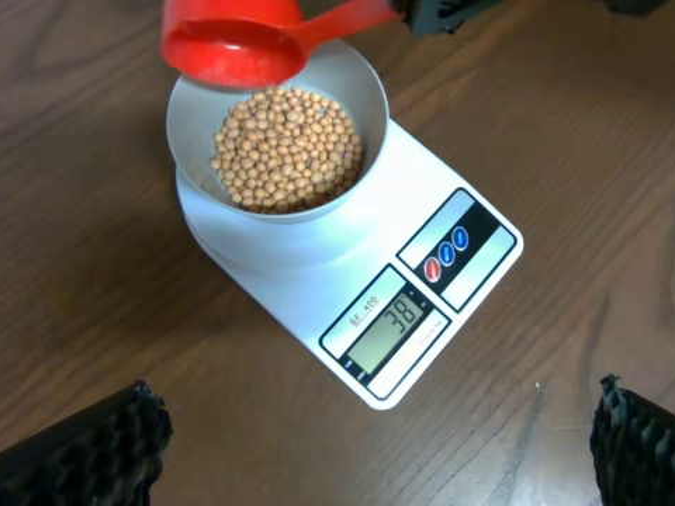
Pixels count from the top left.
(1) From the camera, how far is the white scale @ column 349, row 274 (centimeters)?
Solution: 29.0 centimeters.
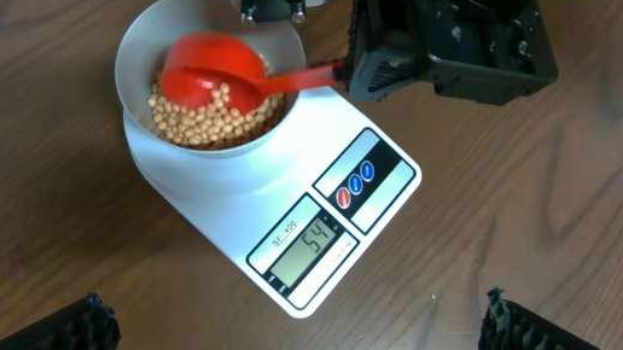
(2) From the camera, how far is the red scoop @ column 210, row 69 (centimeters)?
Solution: 23.5 centimeters.
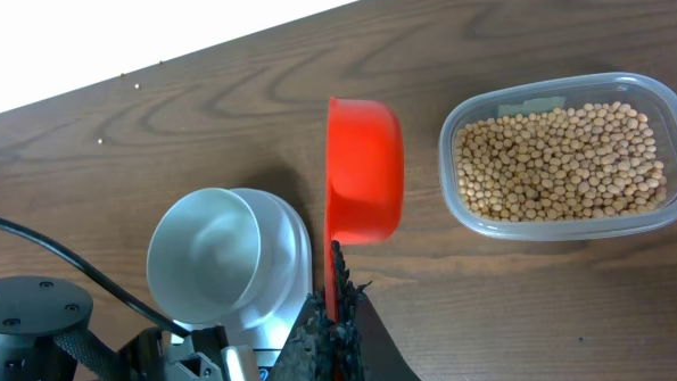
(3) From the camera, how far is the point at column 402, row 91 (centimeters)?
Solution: 40.8 centimeters.
